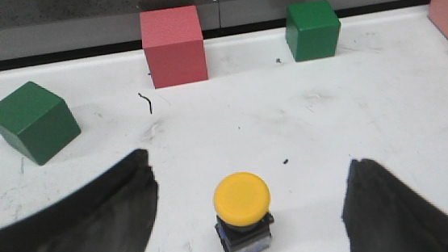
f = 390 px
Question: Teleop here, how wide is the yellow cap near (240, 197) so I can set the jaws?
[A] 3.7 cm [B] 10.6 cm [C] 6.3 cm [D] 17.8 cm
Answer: A

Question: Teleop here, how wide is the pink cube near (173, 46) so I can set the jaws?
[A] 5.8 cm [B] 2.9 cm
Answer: A

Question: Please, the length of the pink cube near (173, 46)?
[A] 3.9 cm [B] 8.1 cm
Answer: B

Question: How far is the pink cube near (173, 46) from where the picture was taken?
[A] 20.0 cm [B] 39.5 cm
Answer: B

